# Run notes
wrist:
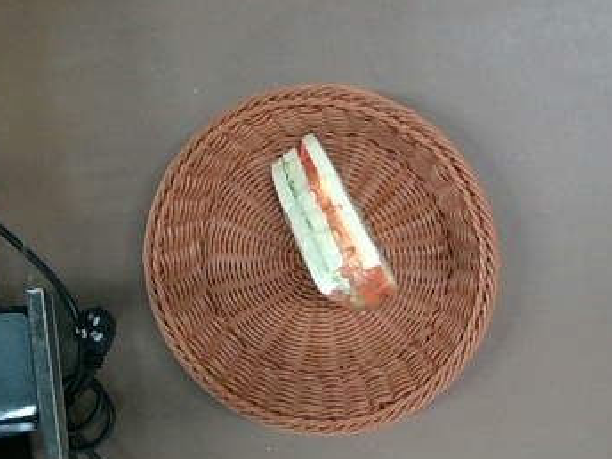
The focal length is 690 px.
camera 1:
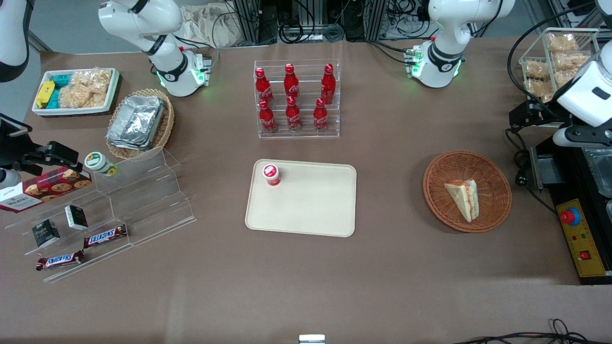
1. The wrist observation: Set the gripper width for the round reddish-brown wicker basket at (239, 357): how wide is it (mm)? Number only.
294
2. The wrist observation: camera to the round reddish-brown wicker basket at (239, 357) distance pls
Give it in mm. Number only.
614
